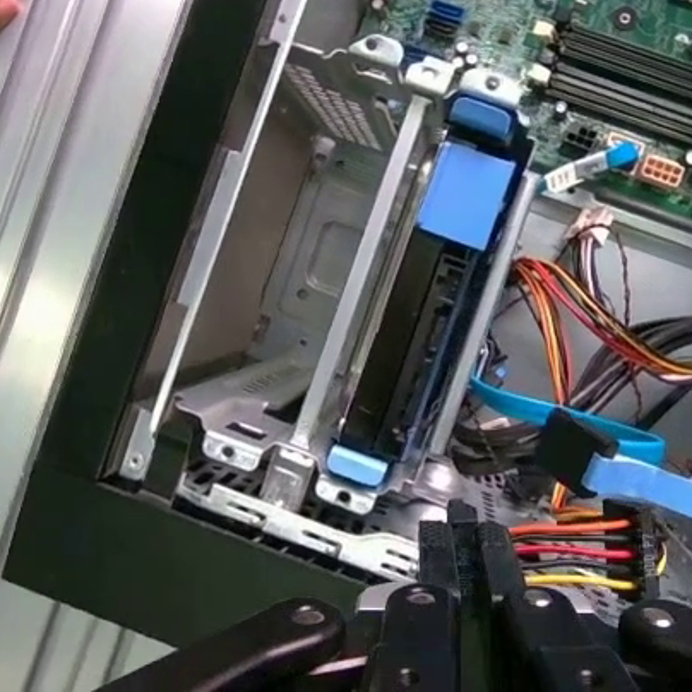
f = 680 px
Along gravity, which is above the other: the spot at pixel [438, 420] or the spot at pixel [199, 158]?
the spot at pixel [199, 158]
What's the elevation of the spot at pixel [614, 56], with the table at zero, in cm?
1.8 cm
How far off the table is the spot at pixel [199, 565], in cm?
17.2 cm
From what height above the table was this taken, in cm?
34.8 cm
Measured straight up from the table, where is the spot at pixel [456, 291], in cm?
15.1 cm
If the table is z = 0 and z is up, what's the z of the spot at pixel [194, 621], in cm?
17.2 cm
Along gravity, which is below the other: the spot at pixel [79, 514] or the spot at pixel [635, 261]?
the spot at pixel [635, 261]
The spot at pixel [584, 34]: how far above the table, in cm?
1.8 cm
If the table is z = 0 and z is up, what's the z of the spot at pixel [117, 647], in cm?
0.0 cm
